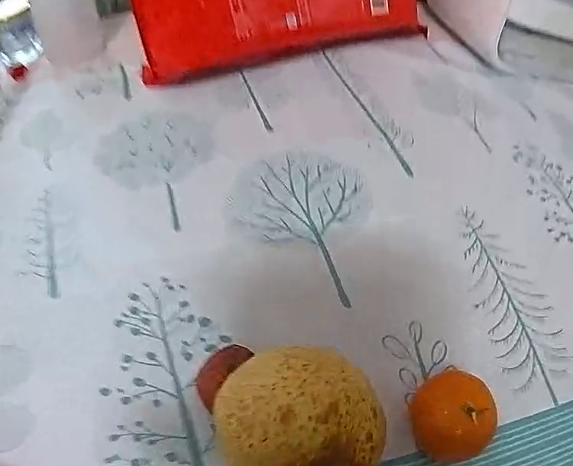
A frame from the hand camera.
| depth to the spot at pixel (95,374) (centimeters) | 22.3 |
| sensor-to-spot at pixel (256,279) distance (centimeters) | 26.7 |
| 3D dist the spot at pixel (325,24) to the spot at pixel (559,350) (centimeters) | 32.0 |
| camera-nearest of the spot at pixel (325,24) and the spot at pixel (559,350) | spot at pixel (559,350) |
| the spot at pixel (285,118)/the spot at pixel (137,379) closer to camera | spot at pixel (137,379) |
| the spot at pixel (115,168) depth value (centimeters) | 31.8 |
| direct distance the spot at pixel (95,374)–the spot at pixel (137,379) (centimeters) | 2.4 |
